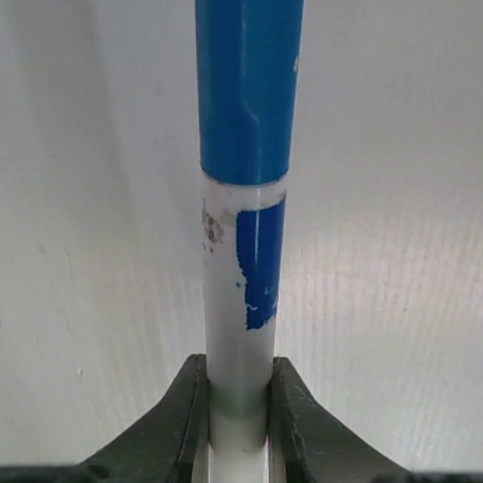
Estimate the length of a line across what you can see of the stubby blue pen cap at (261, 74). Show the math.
Actual span: about 1.4 cm
Endpoints: (198, 74), (296, 74)
Span in the image = 296 - 198 = 98 px
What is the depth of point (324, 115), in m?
0.138
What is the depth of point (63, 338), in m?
0.182
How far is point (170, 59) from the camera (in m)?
0.132
